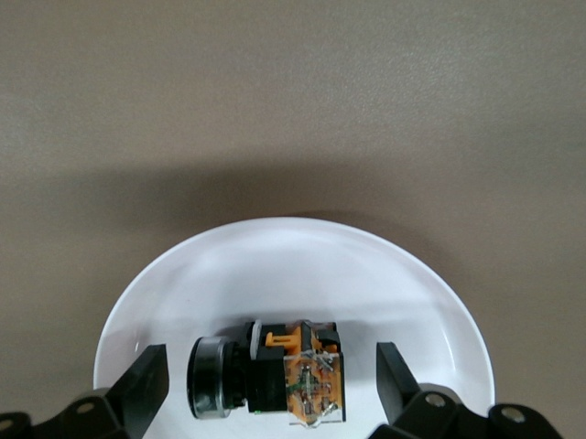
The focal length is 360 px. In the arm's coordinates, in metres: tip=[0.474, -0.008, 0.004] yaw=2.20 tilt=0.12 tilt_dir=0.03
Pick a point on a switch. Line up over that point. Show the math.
Switch: at (267, 377)
Where the gripper would land: (271, 349)
Offset right in the image ≈ 0.000 m
Offset up in the image ≈ -0.003 m
Image right, in the arm's axes = (cos(yaw), sin(yaw)) = (cos(2.20), sin(2.20)) = (-0.589, 0.808)
Image up, in the arm's axes = (-sin(yaw), cos(yaw)) = (-0.808, -0.589)
Move = offset right * image right + offset up * image up = 0.000 * (-0.589, 0.808) + (-0.003) * (-0.808, -0.589) = (0.002, 0.002) m
Target = tip + move = (0.474, -0.008) + (0.002, 0.002) = (0.476, -0.006) m
Length of the move = sqrt(0.002^2 + 0.002^2) = 0.003 m
Lined up before moving (within 0.02 m)? 0.003 < 0.02, so yes
